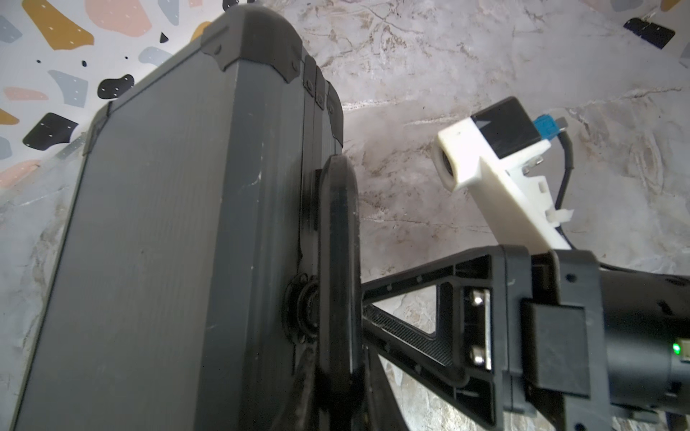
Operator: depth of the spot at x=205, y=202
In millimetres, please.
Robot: 102 millimetres
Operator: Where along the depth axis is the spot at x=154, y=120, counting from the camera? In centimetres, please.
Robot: 15.1 centimetres
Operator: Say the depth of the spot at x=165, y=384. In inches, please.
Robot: 3.5 inches
